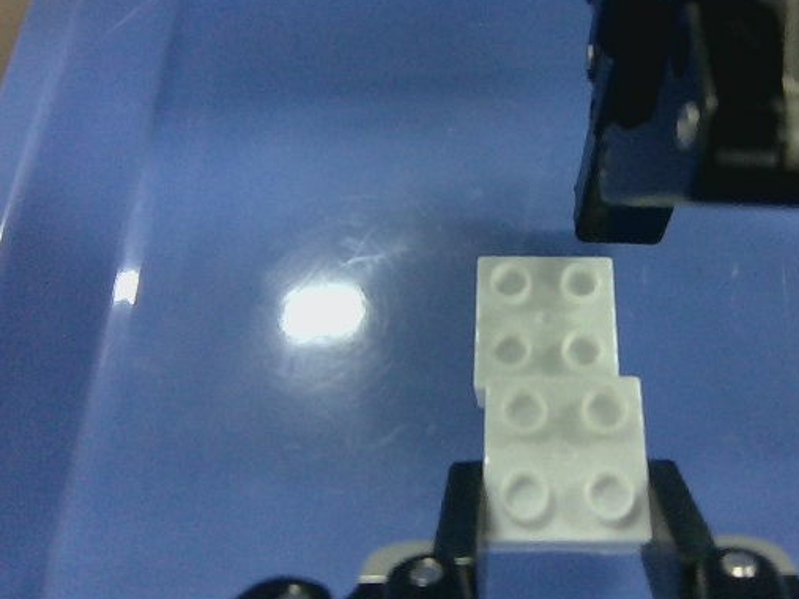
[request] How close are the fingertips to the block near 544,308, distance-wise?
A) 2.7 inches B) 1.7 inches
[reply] B)
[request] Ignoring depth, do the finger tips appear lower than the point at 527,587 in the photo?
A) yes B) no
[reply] B)
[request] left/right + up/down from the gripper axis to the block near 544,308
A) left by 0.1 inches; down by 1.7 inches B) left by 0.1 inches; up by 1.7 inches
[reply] B)
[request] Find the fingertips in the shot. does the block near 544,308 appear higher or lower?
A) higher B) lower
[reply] A)
